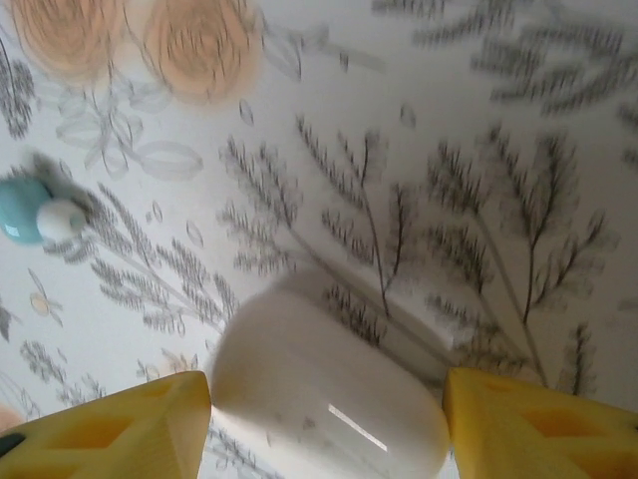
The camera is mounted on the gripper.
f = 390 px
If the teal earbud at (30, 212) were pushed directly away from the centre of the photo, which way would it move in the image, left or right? Left.
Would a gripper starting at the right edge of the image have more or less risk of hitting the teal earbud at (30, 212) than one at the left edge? Less.
